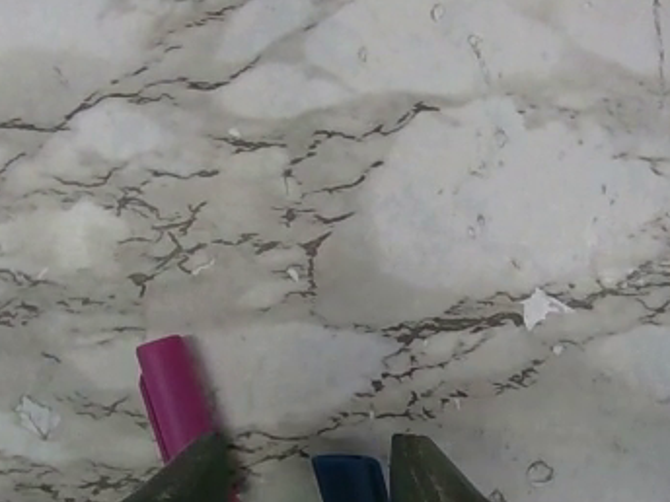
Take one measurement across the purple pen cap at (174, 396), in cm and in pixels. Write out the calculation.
True size ≈ 1.3 cm
Endpoints: (146, 406), (202, 387)
Apparent size = √((202 - 146)² + (406 - 387)²) = 59 px
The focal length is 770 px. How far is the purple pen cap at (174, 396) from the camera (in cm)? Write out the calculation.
Depth = focal length · true size / apparent size = 770 · 1.3 / 59 = 17.0 cm
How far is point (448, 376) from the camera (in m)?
0.17
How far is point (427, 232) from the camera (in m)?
0.17
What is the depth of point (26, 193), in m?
0.18
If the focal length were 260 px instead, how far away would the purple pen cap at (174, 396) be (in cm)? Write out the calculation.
Depth = focal length · true size / apparent size = 260 · 1.3 / 59 = 5.7 cm
